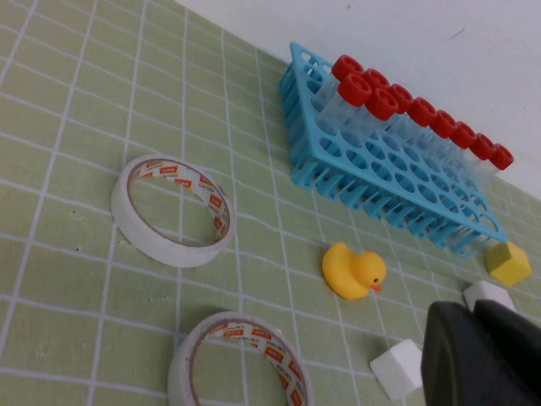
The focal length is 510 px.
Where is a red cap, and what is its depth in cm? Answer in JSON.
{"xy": [353, 89], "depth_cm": 51.1}
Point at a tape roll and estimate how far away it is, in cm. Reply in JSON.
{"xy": [162, 249], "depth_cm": 36.7}
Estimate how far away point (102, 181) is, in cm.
39.6
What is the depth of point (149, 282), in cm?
35.9
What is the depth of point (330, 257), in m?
0.47
